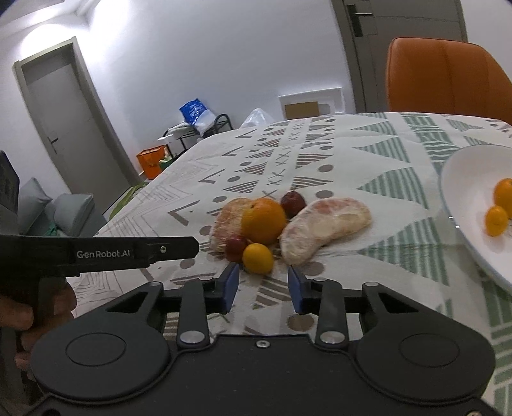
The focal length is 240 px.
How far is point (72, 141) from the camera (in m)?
1.807
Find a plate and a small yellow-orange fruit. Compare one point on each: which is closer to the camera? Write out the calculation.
Plate: pixel (463, 179), depth ≈ 16.7 cm
Small yellow-orange fruit: pixel (257, 257), depth ≈ 18.8 cm
Comparison: 16.7 < 18.8
Closer to the camera: plate
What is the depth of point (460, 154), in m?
0.175
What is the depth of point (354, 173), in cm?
25.6
